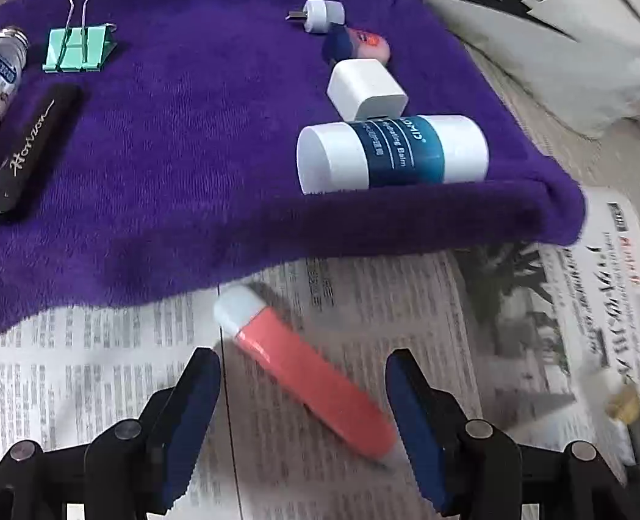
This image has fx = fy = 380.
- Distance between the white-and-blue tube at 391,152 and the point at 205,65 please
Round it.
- It's about 5 in.
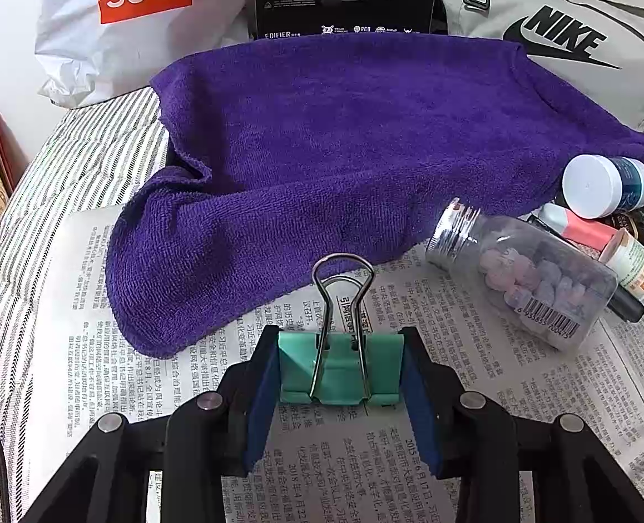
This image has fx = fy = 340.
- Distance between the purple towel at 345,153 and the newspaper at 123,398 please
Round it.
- It's about 7 in.
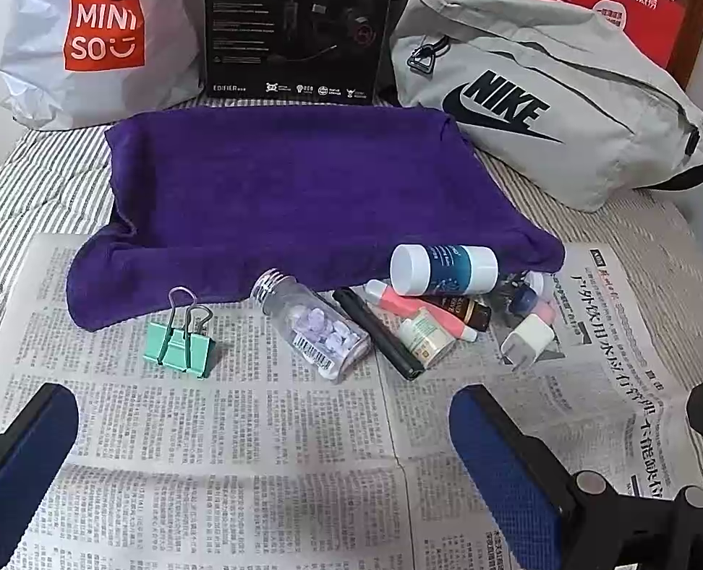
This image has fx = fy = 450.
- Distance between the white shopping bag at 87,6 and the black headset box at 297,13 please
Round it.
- It's about 9 in.
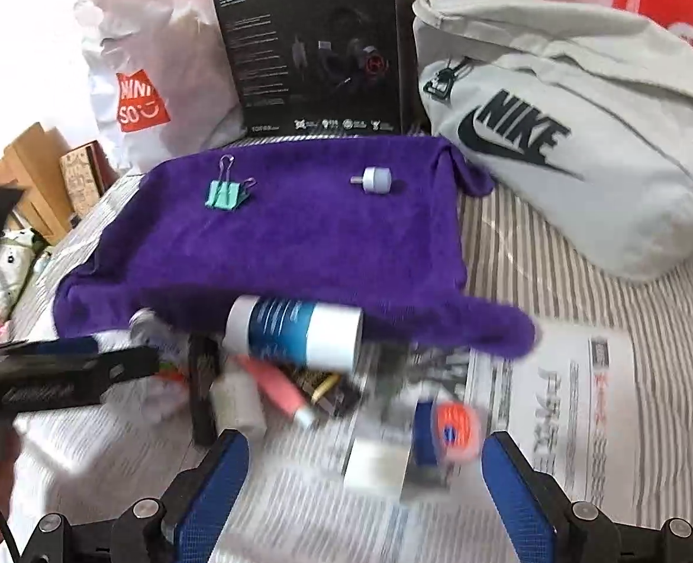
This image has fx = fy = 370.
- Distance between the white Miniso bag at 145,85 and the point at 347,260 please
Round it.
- It's about 13 in.
